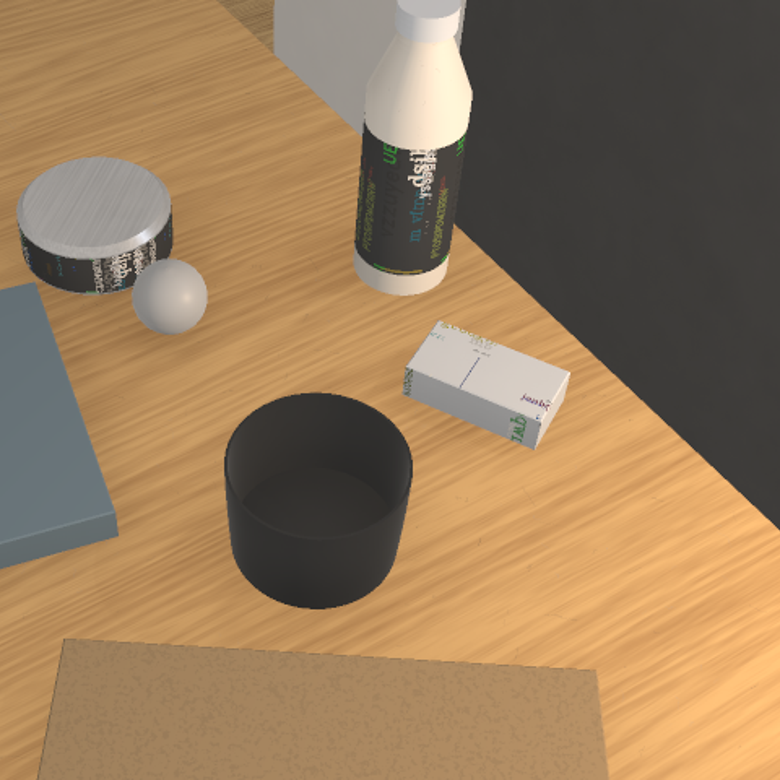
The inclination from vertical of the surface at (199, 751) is 90 deg.
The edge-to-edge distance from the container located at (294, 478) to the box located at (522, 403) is 6.1 cm.
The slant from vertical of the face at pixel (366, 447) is 2 deg.
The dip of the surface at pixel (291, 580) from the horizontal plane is 87 deg.
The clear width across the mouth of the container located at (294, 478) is 8.0 cm.
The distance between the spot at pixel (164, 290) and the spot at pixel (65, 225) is 7.6 cm.
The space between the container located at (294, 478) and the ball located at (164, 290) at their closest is 9.9 cm.
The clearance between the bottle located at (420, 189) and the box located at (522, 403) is 4.2 cm.
